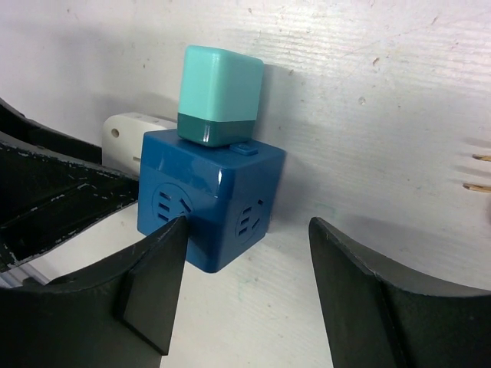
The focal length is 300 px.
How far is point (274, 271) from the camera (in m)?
0.204
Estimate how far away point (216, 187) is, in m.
0.134
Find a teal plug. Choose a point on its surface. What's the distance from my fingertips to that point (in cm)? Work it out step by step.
Where the fingertips would meet: at (248, 225), depth ~ 14.9 cm
Teal plug: at (219, 92), depth ~ 13.6 cm
Forward = object depth - fingertip depth = 13.6 - 14.9 = -1.3 cm
Right of the fingertips ~ -1.3 cm
Down from the fingertips ~ -6.2 cm
Distance = sqrt(forward**2 + right**2 + down**2) = sqrt((-1.3)**2 + (-1.3)**2 + (-6.2)**2) = 6.5 cm
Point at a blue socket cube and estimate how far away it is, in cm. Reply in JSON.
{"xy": [206, 207], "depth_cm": 14.0}
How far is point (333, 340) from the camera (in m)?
0.109
